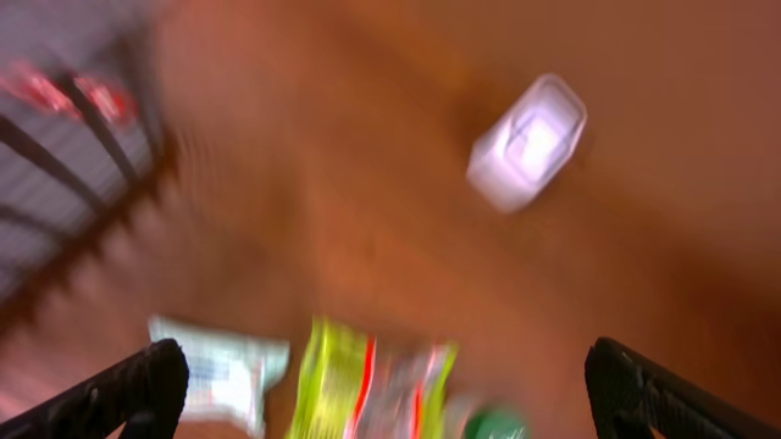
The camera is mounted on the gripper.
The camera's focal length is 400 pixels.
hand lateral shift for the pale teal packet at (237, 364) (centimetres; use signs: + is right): -15
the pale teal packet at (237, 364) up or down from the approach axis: down
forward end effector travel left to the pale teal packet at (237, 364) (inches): 9
